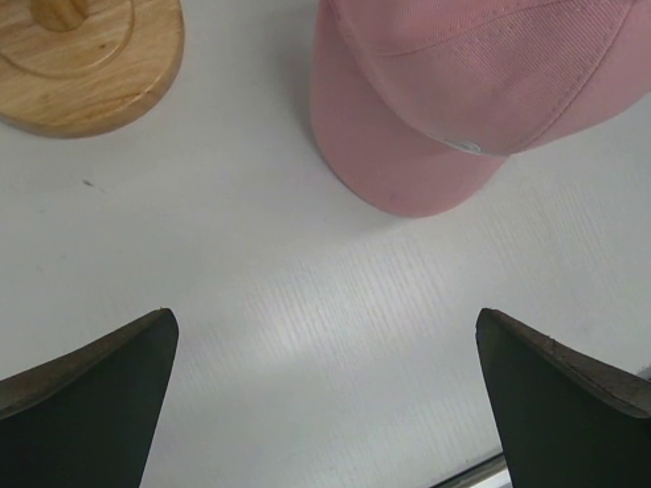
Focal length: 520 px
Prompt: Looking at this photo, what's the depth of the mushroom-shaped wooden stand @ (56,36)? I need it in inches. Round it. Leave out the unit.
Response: 13

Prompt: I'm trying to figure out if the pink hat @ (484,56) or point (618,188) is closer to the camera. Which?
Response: pink hat @ (484,56)

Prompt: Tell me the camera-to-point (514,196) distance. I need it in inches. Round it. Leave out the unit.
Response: 15

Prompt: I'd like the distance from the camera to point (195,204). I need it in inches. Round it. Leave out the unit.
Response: 14

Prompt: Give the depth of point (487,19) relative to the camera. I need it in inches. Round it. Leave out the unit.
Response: 7

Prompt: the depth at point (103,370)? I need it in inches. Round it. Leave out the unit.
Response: 4

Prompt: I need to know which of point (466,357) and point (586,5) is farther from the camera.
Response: point (466,357)

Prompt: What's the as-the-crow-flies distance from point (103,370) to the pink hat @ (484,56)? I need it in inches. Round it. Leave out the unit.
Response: 7

